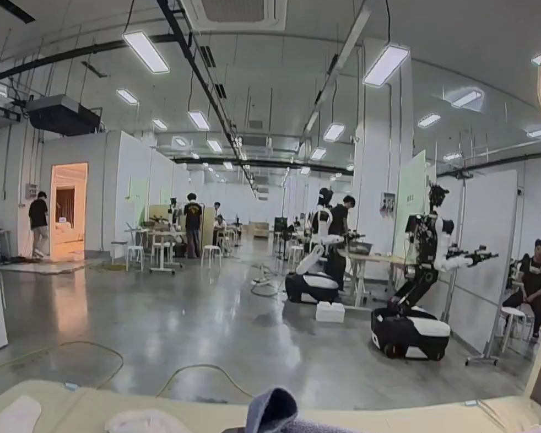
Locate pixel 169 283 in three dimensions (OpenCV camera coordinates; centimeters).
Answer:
(-154.6, 98.9, 454.5)

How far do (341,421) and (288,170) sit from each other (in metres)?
6.811

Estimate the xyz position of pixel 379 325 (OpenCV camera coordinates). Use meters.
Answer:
(0.962, 0.899, 2.480)

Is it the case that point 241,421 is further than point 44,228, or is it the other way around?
point 44,228

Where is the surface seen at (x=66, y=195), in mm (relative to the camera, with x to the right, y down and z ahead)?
(-4767, -745, 6463)

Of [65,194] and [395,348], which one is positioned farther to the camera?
[65,194]

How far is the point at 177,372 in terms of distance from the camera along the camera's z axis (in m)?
1.810

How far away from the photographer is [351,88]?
21.130 ft

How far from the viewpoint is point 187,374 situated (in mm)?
1790

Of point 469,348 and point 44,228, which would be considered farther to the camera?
point 44,228

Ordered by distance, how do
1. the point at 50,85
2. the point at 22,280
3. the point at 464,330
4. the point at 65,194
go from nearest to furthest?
the point at 464,330 < the point at 22,280 < the point at 50,85 < the point at 65,194

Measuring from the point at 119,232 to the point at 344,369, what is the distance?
18.816ft

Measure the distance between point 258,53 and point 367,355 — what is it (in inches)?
246.12

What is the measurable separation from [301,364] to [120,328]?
1.671 meters

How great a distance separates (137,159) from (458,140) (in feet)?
26.396

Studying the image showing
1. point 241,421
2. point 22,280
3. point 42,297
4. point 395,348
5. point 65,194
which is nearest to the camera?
point 241,421

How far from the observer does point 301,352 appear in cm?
237.8

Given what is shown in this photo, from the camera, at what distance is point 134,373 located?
67.04 inches

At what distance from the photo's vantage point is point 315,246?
4067 millimetres

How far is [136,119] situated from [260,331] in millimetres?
6496

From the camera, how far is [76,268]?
5.015m

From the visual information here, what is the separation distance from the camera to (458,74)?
6.042 metres

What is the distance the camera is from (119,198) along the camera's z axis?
6.294m
